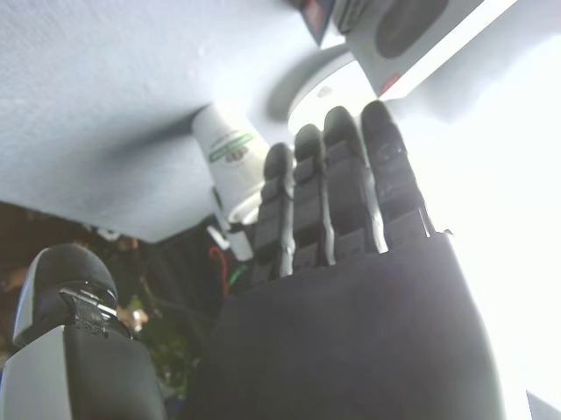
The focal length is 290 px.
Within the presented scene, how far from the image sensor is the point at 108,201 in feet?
1.46

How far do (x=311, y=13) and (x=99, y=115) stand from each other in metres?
0.21

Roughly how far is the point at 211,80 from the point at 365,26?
0.15 m

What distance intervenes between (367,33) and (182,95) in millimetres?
186

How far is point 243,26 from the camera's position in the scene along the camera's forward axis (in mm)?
247

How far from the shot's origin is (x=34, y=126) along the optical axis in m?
0.24

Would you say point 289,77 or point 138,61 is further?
point 289,77

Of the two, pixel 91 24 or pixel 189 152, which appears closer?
pixel 91 24

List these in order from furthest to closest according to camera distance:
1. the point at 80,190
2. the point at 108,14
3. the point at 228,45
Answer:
the point at 80,190
the point at 228,45
the point at 108,14

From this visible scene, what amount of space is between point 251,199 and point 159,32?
153 millimetres

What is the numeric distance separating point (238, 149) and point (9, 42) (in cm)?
17.7

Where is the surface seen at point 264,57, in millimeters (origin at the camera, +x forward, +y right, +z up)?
(296, -37, 171)

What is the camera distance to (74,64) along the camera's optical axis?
0.20 metres

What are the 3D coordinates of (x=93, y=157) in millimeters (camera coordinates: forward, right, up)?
(323, -232, 75)

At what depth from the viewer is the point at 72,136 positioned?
276 mm

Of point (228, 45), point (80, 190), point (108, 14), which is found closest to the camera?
point (108, 14)

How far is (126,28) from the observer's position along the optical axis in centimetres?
19.8

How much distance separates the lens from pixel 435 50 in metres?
0.21

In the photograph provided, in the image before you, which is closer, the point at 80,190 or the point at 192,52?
the point at 192,52

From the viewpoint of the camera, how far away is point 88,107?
249mm

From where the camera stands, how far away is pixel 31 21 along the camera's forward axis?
164 millimetres

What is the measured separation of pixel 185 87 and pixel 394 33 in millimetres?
197

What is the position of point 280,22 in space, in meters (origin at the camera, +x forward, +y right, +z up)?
(0.261, -0.018, 0.183)
